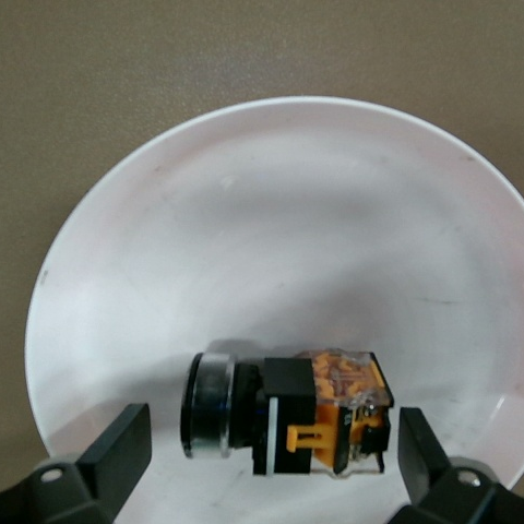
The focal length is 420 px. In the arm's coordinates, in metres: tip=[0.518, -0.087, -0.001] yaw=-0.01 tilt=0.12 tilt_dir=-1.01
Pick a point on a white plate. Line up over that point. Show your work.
White plate: at (280, 224)
Where the gripper would land: (278, 417)
Error right in the image ≈ 0.002 m
Error up in the image ≈ 0.075 m
Image right, in the arm's axes = (cos(yaw), sin(yaw)) = (cos(-0.01), sin(-0.01)) = (1.000, -0.010)
Image up, in the arm's axes = (-sin(yaw), cos(yaw)) = (0.010, 1.000)
Move = error right × image right + error up × image up = 0.002 × (1.000, -0.010) + 0.075 × (0.010, 1.000) = (0.003, 0.075) m
Target = tip + move = (0.518, -0.087) + (0.003, 0.075) = (0.521, -0.012) m
Length of the move = √(0.003² + 0.075²) = 0.075 m
Lined up to begin with (within 0.02 m)? 0.075 ≥ 0.02, so no
